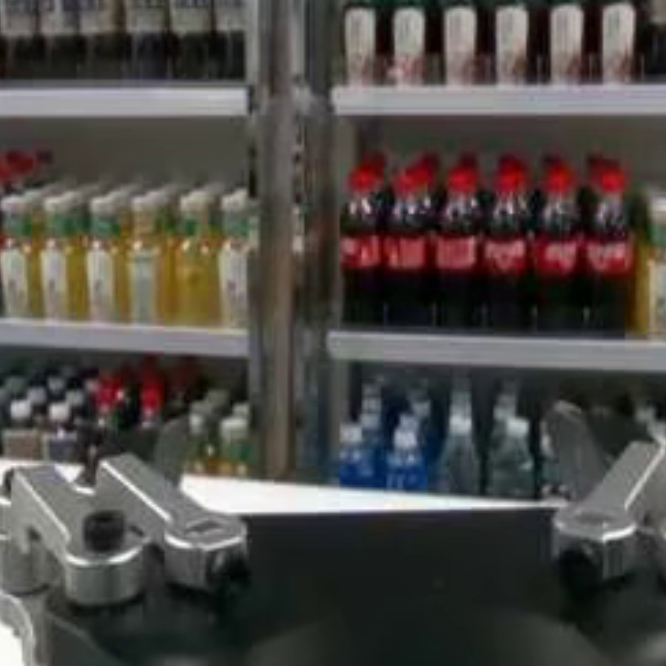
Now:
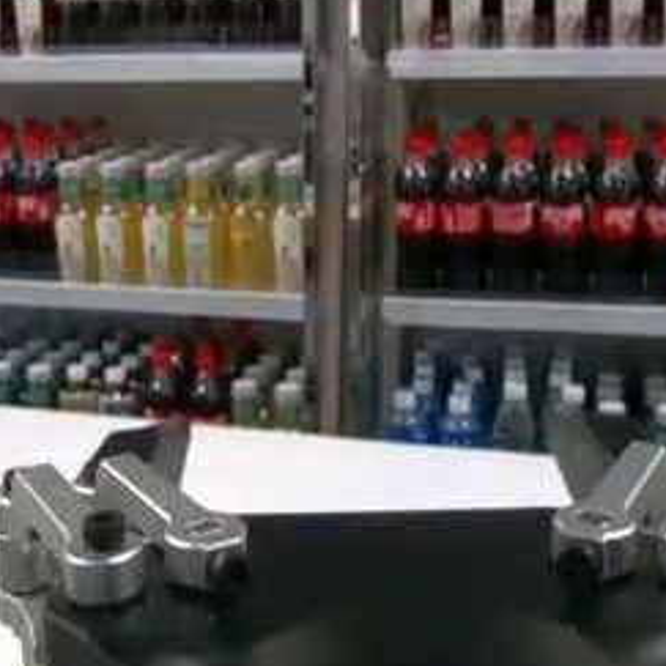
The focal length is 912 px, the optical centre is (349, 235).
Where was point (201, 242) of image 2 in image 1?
[147, 277]
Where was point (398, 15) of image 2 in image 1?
[343, 52]
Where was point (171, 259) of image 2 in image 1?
[116, 294]
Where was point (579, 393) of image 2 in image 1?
[523, 427]
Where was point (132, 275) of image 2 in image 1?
[77, 311]
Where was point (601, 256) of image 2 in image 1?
[543, 291]
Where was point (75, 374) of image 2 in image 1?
[18, 411]
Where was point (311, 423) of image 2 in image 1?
[257, 459]
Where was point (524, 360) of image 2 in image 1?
[470, 395]
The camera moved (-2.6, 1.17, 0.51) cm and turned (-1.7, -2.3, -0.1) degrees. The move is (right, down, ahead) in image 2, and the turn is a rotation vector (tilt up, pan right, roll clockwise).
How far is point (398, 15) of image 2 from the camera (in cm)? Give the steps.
Same point in image 1: (343, 52)
Lens distortion: small
Without the rotation = (343, 52) rotated by (1.7, 2.3, 0.1) degrees = (380, 24)
Parallax in x = 380 - 398 = -18 px
Pixels from centre = 380 - 349 = 31 px
Depth = (focal length * move right - pixels from centre * move ahead) / parallax = (912 * (-2.6) - 31 * 0.51) / (-18) = (-2371.2 - 15.81) / (-18) = -2387.01 / (-18) = 132.6 cm
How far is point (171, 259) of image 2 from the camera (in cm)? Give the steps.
Same point in image 1: (116, 294)
Lens distortion: small
Without the rotation = (116, 294) rotated by (1.7, 2.3, 0.1) degrees = (155, 266)
Parallax in x = 155 - 171 = -16 px
Pixels from centre = 155 - 349 = -194 px
Depth = (focal length * move right - pixels from centre * move ahead) / parallax = (912 * (-2.6) - (-194) * 0.51) / (-16) = (-2371.2 - (-98.94)) / (-16) = -2272.26 / (-16) = 142.0 cm
